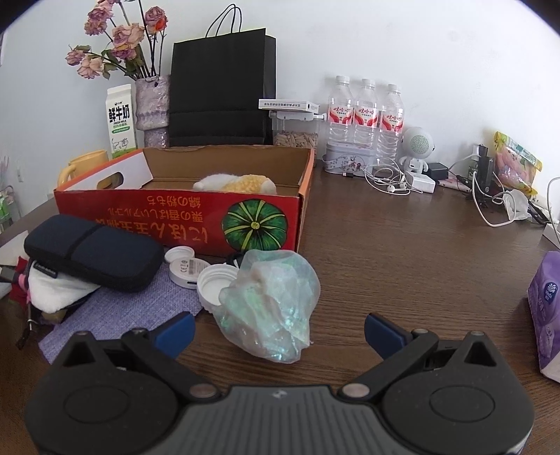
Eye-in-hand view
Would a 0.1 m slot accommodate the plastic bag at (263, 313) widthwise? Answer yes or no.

yes

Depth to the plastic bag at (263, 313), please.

0.129 m

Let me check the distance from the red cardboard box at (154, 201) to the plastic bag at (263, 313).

0.165 m

